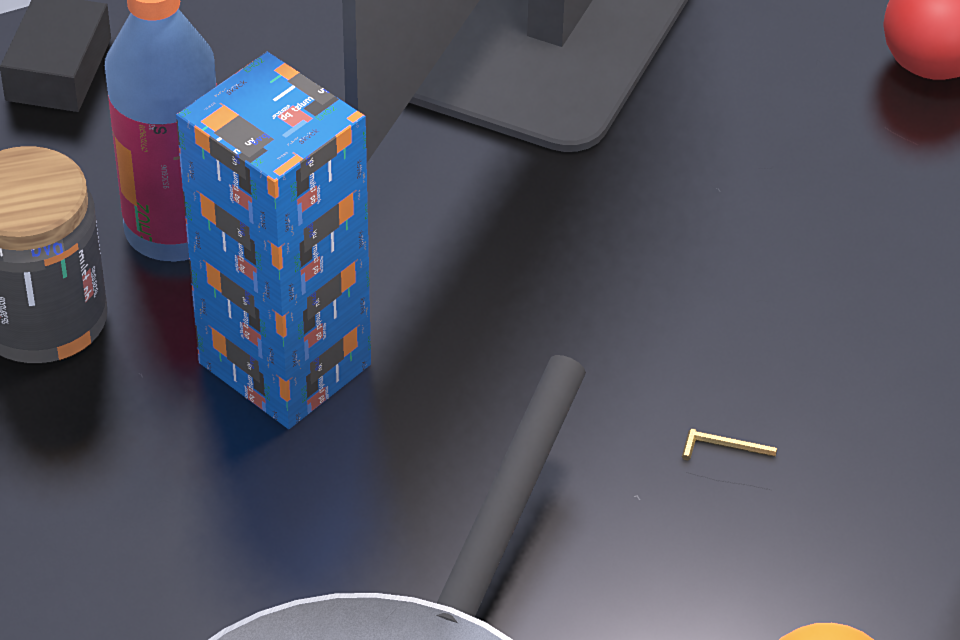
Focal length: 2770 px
**The box near column 277, row 236 — depth? Report lengths in metres.**
1.48 m

**The hex key near column 723, row 442 is less than 0.7 m from camera, true?**
No

**Please report the distance between the lens and the bottle near column 145, row 123. Report lengths in metres.**
1.60 m

**What's the depth to the spot at column 254, row 402? Report lengths in metres.**
1.61 m

**The spot at column 501, row 498 is less than 1 m from camera, true?**
No

**I'd like the distance from the camera to the spot at column 140, row 153. Report lengths in metres.**
1.63 m

